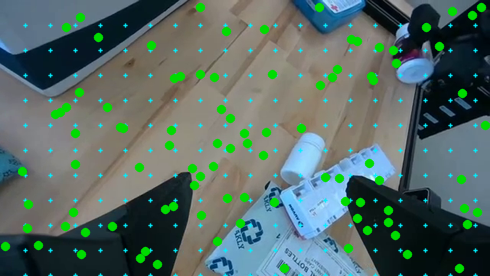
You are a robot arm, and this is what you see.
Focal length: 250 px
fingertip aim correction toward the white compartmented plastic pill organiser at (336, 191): 9.8cm right and 10.6cm down
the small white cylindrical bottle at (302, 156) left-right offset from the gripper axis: 6.2cm right
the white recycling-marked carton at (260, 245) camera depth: 25.9cm
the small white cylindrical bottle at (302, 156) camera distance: 33.3cm
